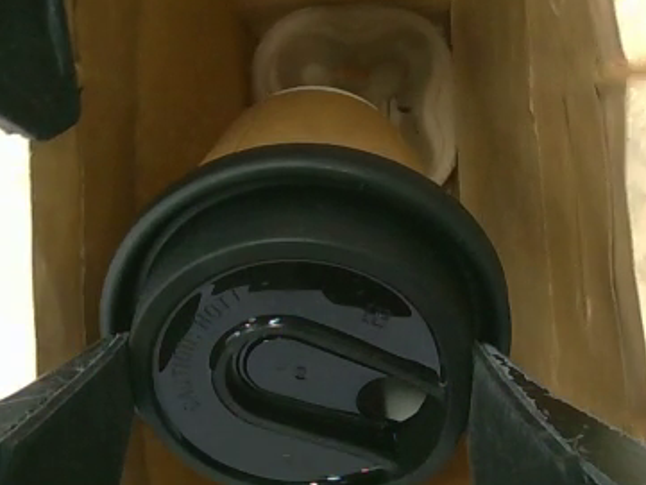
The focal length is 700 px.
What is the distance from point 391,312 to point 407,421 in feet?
0.09

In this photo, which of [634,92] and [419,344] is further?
[634,92]

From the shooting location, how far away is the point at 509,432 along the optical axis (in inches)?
4.37

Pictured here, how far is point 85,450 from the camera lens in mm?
115

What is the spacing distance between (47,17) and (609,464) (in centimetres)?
11.9

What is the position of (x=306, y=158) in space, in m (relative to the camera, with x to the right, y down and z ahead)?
(-0.003, -0.016, 0.133)

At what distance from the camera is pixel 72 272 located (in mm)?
158

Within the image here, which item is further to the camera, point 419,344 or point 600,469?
point 419,344

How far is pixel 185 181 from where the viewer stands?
137 millimetres

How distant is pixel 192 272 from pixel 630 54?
0.34 m

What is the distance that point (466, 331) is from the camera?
0.435ft

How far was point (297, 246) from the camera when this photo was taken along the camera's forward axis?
0.13 meters

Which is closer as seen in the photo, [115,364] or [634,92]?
[115,364]

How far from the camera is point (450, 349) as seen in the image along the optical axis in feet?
0.43

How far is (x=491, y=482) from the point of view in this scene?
4.81 inches

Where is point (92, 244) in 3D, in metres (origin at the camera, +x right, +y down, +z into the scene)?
(-0.055, 0.000, 0.166)

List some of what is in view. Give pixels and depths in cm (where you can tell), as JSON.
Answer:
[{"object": "takeout cup", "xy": [306, 138]}, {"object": "black lid", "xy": [299, 344], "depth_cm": 13.9}]

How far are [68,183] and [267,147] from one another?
0.05 m
